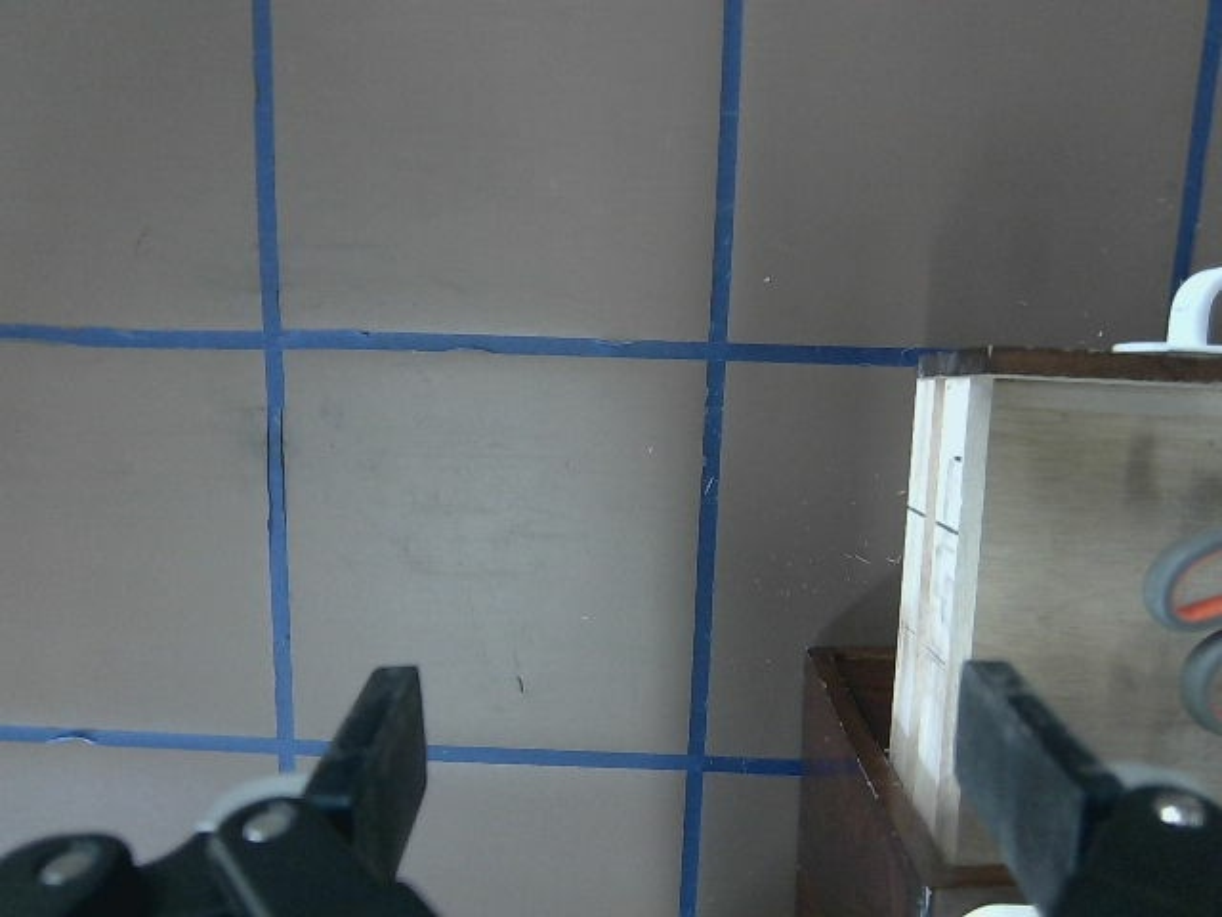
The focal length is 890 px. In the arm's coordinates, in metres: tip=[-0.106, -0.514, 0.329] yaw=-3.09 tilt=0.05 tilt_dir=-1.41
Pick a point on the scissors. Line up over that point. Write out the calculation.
Scissors: at (1186, 554)
Going straight down, the gripper lands at: (664, 432)
Offset right in the picture ~ 0.211 m
Offset up in the picture ~ -0.036 m
Picture right, in the arm's axes = (cos(yaw), sin(yaw)) = (cos(-3.09), sin(-3.09)) = (-0.999, -0.052)
Picture up, in the arm's axes = (-sin(yaw), cos(yaw)) = (0.052, -0.999)
Move = offset right * picture right + offset up * picture up = 0.211 * (-0.999, -0.052) + (-0.036) * (0.052, -0.999) = (-0.213, 0.025) m
Goal = tip + move = (-0.106, -0.514) + (-0.213, 0.025) = (-0.319, -0.489) m
Distance to move = sqrt((-0.213)**2 + 0.025**2) = 0.214 m
Lined up before moving (within 0.02 m)? 0.214 >= 0.02, so no
